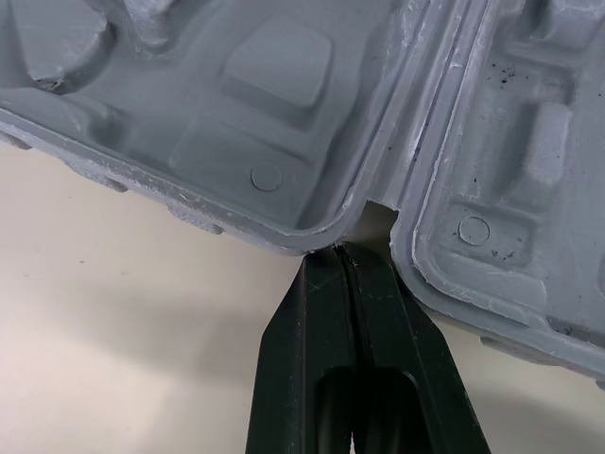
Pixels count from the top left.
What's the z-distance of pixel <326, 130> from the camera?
10.3 centimetres
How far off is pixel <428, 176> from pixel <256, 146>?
4.5 centimetres
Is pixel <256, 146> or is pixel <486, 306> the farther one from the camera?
Pixel <256, 146>
